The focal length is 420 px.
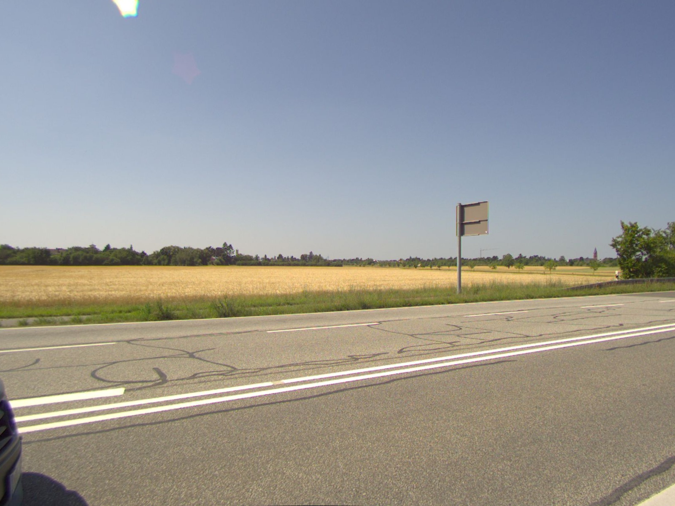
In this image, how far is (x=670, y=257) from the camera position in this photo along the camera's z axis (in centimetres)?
3846

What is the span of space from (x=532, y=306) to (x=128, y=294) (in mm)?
19705

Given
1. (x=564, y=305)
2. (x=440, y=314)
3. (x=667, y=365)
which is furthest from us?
(x=564, y=305)

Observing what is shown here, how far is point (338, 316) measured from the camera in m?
11.5

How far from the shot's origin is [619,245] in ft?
126

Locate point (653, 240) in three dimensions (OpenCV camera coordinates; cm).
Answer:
(3258, -120, 4468)

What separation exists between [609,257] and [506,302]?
95.7 feet

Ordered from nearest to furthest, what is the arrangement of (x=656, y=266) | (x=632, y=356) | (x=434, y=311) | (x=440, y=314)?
1. (x=632, y=356)
2. (x=440, y=314)
3. (x=434, y=311)
4. (x=656, y=266)

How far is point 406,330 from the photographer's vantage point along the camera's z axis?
8831 millimetres

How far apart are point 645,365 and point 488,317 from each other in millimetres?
4732

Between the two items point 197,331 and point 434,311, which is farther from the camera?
point 434,311

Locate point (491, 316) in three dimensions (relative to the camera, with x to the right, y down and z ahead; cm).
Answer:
(404, 161, 1113)

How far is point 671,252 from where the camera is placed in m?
38.5

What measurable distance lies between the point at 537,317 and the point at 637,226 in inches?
1430

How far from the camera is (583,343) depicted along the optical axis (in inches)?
301

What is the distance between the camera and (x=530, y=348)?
23.0ft

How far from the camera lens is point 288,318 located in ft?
36.7

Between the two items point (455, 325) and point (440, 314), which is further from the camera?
point (440, 314)

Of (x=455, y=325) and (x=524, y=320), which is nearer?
(x=455, y=325)

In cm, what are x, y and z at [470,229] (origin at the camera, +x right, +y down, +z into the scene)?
(771, -132, 2467)

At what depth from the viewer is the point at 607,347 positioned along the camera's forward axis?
7.31m

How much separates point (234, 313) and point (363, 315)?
13.2 feet

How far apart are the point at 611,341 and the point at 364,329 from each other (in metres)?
4.57
